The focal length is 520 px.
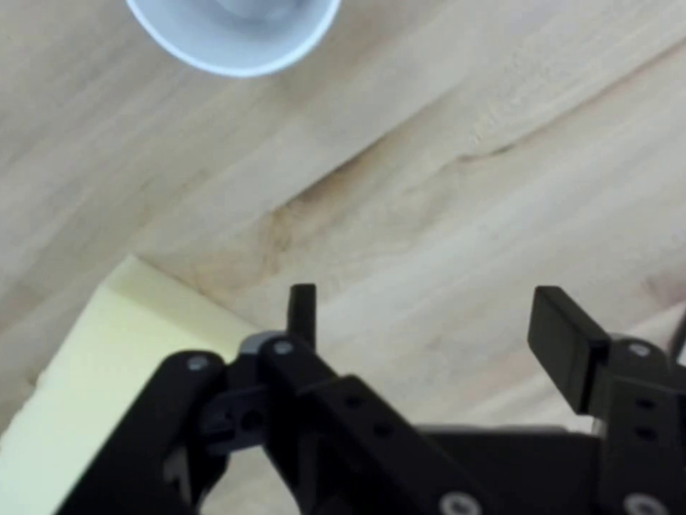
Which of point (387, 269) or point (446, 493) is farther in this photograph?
point (387, 269)

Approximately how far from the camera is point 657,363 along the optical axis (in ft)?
0.389

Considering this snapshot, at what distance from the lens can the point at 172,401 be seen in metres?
0.099

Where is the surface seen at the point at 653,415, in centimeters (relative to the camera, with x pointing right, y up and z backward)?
(5.4, -2.8, -9.3)

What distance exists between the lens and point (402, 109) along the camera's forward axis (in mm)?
336

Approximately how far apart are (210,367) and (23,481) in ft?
1.155

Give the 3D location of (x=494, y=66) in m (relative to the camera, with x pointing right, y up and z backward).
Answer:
(0.093, 0.118, -0.326)

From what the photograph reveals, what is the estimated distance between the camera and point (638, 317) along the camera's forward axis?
43.0cm

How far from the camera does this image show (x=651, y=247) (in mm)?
397

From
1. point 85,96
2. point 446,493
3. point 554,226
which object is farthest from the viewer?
point 554,226

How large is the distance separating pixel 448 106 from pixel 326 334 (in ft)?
0.645

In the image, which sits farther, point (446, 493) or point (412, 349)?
point (412, 349)

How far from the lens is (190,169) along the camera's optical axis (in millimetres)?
347

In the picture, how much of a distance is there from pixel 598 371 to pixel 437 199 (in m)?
0.248

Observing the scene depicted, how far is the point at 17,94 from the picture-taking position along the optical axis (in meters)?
0.318

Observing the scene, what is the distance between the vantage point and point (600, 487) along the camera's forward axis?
0.252 ft

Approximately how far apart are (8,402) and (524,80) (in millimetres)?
474

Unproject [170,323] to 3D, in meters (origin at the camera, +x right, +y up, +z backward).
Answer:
(-0.113, -0.043, -0.341)

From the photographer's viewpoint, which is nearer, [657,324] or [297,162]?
[297,162]

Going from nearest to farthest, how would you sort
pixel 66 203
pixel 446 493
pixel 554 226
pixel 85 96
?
pixel 446 493
pixel 85 96
pixel 66 203
pixel 554 226

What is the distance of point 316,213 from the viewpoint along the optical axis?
1.206ft

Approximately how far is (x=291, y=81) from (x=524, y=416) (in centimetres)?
35.8

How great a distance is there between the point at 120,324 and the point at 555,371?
0.898ft
